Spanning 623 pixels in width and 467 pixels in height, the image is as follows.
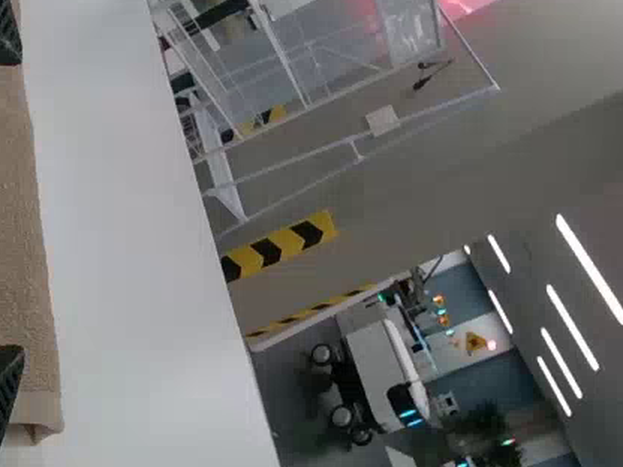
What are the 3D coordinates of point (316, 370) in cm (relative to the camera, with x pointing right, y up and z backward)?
(3.0, -109.4, -481.3)

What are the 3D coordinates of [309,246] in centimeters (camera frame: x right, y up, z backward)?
(-1.5, -5.1, -249.1)

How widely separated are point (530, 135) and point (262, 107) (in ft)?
3.81

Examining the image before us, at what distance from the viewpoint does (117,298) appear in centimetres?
41.9

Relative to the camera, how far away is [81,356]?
34.6 cm

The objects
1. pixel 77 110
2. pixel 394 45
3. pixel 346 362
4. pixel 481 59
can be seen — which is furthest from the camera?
pixel 346 362

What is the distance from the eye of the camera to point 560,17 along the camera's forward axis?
2480 millimetres

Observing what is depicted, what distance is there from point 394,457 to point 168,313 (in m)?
6.66

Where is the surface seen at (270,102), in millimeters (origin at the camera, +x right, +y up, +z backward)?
(-197, 620, -2749)

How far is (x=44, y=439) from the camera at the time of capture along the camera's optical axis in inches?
11.23

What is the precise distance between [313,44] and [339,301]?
1353 millimetres

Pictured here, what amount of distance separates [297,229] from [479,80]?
969mm

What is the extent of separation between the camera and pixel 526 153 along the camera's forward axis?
8.061 ft

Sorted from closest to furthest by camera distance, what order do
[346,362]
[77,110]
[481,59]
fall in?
[77,110]
[481,59]
[346,362]

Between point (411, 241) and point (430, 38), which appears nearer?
point (430, 38)

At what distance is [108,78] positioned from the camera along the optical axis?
1.943 ft

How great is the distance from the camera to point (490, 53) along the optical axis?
2514mm

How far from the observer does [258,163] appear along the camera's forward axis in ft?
8.73

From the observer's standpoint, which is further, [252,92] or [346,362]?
[346,362]

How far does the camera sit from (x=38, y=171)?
386 millimetres

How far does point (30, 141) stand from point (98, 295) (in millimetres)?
113

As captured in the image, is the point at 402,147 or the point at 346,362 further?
the point at 346,362

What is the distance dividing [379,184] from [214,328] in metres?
1.93
